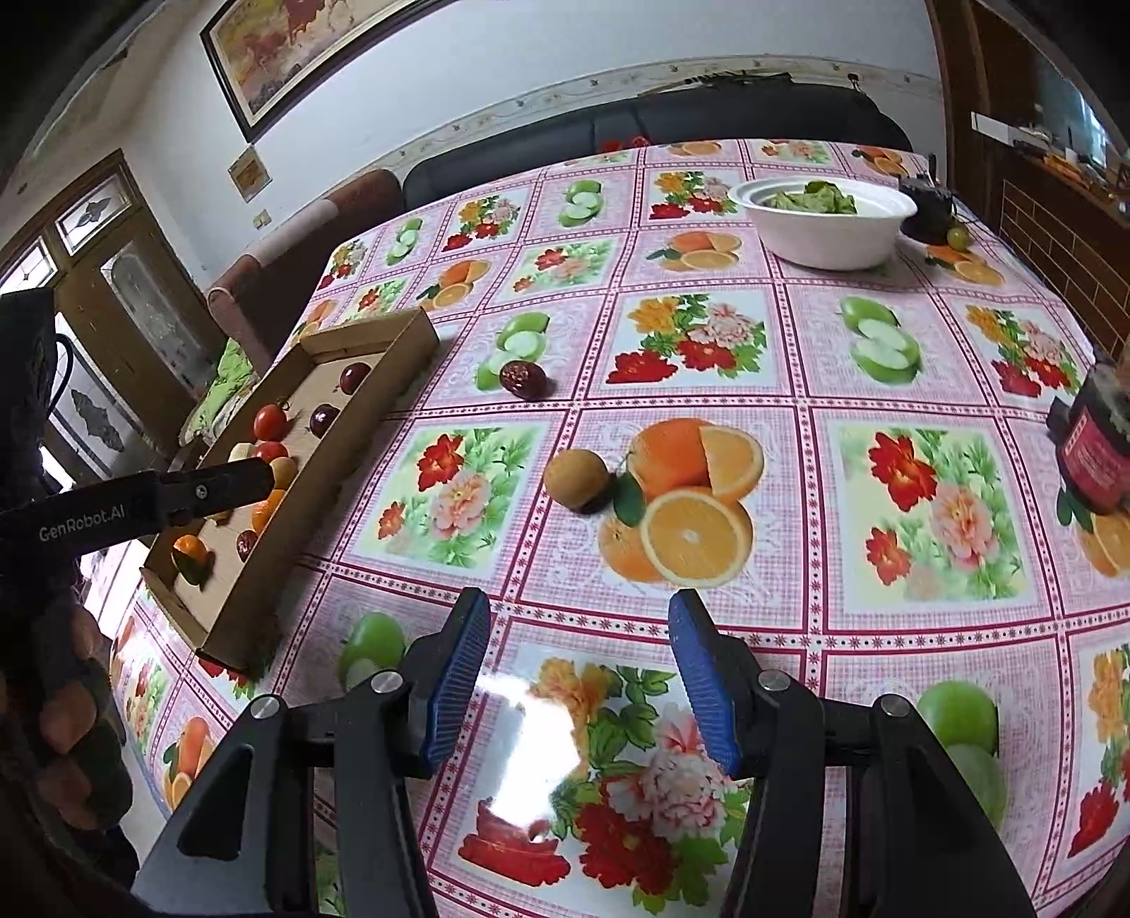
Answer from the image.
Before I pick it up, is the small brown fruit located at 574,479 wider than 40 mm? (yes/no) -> no
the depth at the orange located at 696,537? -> about 173 mm
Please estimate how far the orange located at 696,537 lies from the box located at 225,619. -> about 254 mm
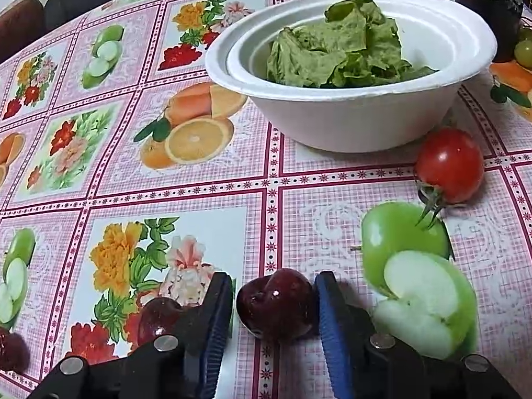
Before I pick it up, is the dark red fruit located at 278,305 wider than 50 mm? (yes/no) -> no
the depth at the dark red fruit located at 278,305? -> about 107 mm
